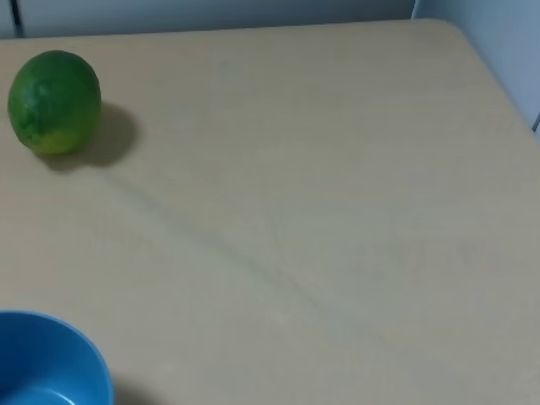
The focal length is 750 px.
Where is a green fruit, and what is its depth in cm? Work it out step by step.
Location: (54, 102)
Edges: (54, 51), (54, 155)
Size in the image = 155 - 51 = 104 px
Physical size ≈ 7.3 cm
Distance = focal length × physical size / size in the image = 750 × 7.3 / 104 = 52.6 cm
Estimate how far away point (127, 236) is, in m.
0.50
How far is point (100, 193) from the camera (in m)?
0.53
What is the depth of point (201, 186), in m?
0.55
